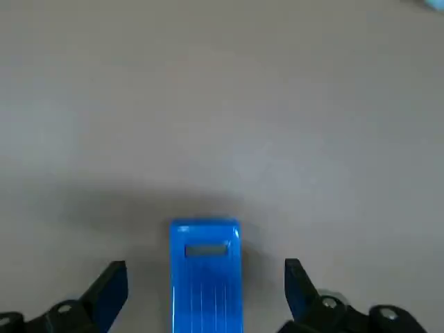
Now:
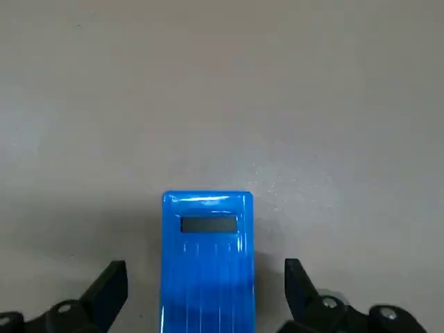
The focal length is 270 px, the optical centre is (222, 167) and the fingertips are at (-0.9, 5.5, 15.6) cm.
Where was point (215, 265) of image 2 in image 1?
[211, 279]
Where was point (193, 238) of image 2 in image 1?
[194, 260]
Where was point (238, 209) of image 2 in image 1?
[230, 238]
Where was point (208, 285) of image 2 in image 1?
[206, 294]
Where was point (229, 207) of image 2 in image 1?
[223, 237]
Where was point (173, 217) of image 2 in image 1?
[179, 245]
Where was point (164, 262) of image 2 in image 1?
[173, 279]
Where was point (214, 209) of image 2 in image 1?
[210, 239]
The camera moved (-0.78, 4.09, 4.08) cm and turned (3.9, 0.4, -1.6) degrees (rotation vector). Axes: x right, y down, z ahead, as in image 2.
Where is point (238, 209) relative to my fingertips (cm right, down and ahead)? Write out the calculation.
Same point in image 1: (230, 238)
Lens distortion: small
Without the rotation = (230, 238) rotated by (-3.9, -0.4, 1.6) degrees = (226, 258)
Shift in y = 258 - 209 = 49 px
Pixels from centre = 258 - 167 = 91 px
Depth = (focal length × move down - pixels from centre × move ahead) / shift = (270 × 4.09 - 91 × 4.08) / 49 = (1104.3 - 371.28) / 49 = 733.02 / 49 = 15.0 cm
Right of the camera = (x - centre x) × depth / focal length = (238 - 222) × 15.0 / 270 = 0.9 cm
Down from the camera = (y - centre y) × depth / focal length = (209 - 167) × 15.0 / 270 = 2.3 cm
Offset = (right, down, depth) - fingertips = (0.9, 2.3, 15.0) - (-0.9, 5.5, 15.6) = (1.8, -3.2, -0.6) cm
Between the fingers? no
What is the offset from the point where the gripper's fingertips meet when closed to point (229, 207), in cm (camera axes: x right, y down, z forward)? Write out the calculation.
Same point in image 1: (223, 237)
Lens distortion: small
Without the rotation = (223, 237) rotated by (-3.9, -0.4, 1.6) degrees = (219, 257)
Shift in y = 257 - 207 = 50 px
Pixels from centre = 257 - 167 = 90 px
Depth = (focal length × move down - pixels from centre × move ahead) / shift = (270 × 4.09 - 90 × 4.08) / 50 = (1104.3 - 367.2) / 50 = 737.1 / 50 = 14.7 cm
Right of the camera = (x - centre x) × depth / focal length = (229 - 222) × 14.7 / 270 = 0.4 cm
Down from the camera = (y - centre y) × depth / focal length = (207 - 167) × 14.7 / 270 = 2.2 cm
Offset = (right, down, depth) - fingertips = (0.4, 2.2, 14.7) - (-0.9, 5.5, 15.6) = (1.3, -3.3, -0.9) cm
Between the fingers? no
